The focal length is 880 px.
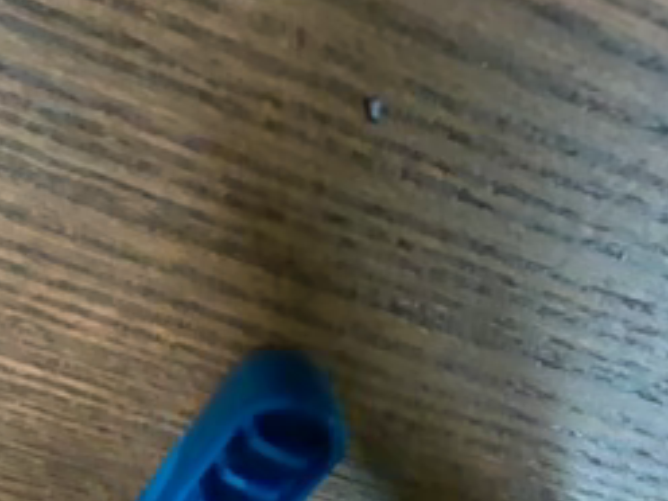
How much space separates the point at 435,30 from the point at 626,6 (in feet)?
0.049

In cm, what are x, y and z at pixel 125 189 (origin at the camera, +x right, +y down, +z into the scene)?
(-1.8, -0.5, 7.3)

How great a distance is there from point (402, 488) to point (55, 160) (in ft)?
0.157

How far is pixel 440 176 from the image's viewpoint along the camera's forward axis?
3.07 inches

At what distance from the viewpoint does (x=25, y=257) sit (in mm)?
73

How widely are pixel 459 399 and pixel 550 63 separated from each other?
0.032 metres

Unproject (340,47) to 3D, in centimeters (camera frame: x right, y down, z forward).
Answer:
(0.0, -1.6, 7.2)

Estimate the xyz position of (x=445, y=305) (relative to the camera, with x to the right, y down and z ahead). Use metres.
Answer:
(0.010, 0.005, 0.083)

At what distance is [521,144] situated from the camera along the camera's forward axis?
0.078 meters

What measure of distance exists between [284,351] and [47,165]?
2.7 cm

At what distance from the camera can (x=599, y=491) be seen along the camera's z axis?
0.094 metres

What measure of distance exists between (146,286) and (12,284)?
12 mm

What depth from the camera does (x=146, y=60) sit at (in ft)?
0.227

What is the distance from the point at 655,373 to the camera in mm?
89

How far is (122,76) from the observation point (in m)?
0.069

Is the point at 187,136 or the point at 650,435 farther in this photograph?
the point at 650,435

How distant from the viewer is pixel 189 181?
0.074m

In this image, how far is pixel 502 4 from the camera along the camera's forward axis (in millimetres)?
73
